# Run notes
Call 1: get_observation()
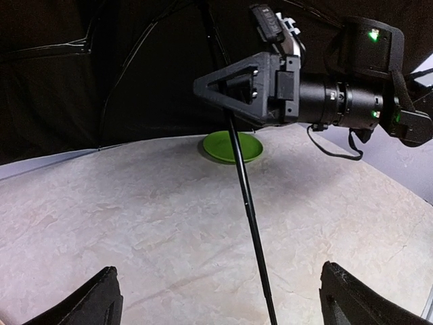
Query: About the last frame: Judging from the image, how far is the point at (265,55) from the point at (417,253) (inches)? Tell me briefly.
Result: Best guess: 18.3 inches.
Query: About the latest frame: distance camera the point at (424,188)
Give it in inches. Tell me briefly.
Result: Estimated at 20.8 inches.
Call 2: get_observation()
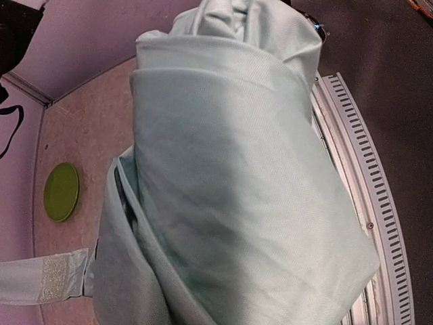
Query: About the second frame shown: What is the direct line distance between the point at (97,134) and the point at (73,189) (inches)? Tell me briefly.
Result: Around 5.8 inches.
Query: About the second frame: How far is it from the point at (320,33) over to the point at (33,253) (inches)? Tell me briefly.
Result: Straight line: 36.7 inches.
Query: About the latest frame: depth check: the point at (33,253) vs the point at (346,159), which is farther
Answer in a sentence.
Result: That's the point at (33,253).
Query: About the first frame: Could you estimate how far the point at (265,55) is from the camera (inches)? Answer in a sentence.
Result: I'd say 8.1 inches.
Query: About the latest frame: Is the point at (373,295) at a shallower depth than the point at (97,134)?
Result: Yep.
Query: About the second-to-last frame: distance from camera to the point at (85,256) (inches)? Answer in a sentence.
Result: It's roughly 12.0 inches from the lens.
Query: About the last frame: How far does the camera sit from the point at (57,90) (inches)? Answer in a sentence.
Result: The camera is 27.6 inches from the point at (57,90).
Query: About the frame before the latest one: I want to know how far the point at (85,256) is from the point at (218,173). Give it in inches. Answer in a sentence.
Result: They're about 12.3 inches apart.
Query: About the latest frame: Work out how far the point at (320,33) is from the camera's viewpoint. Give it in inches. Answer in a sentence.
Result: It's 17.1 inches away.
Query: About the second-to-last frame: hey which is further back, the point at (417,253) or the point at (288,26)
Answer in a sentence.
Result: The point at (417,253) is more distant.
